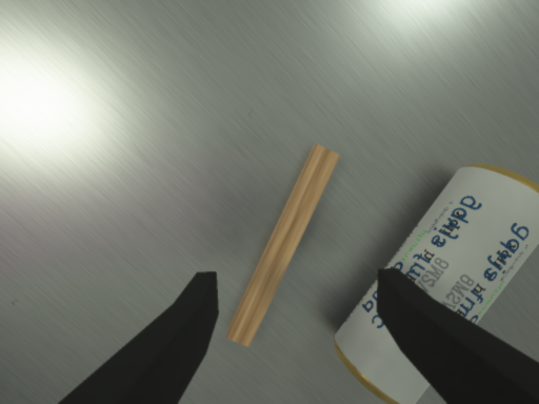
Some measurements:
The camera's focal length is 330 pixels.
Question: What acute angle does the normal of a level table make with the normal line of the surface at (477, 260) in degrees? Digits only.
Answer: 17

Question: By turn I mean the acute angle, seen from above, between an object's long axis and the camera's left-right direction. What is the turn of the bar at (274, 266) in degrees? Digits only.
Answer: 65

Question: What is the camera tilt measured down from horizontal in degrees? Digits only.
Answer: 83

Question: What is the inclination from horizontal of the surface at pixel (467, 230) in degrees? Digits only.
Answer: 41

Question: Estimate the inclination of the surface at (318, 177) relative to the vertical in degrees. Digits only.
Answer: 90

